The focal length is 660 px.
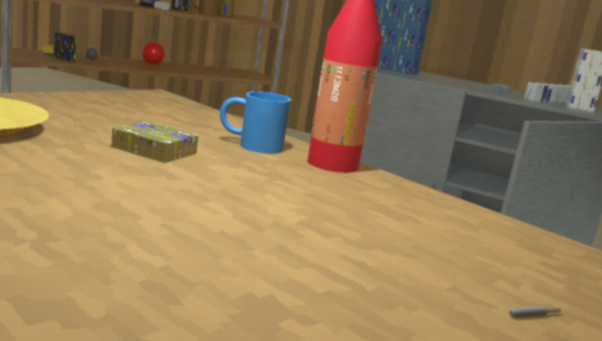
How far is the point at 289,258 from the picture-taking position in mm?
615

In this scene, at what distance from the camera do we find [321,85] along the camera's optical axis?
917mm

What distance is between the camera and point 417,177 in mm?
2068

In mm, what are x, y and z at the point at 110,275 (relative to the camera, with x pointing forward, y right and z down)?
(526, -156, 85)

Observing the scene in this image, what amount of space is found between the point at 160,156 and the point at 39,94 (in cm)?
40.4

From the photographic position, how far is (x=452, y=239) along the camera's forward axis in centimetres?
73.7

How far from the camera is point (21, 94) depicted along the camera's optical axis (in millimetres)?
1099

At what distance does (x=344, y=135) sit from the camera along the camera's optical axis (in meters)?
0.913

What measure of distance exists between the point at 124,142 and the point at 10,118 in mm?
193

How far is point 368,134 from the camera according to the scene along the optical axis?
2.109 m

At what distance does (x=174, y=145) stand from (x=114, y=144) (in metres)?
0.087

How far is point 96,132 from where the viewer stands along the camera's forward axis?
938 mm

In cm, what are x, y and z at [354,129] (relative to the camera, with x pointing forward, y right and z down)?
(91.4, 7.3, -5.7)

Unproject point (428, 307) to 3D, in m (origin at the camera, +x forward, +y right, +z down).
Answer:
(0.563, 0.108, 0.117)

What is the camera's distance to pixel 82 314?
462 millimetres
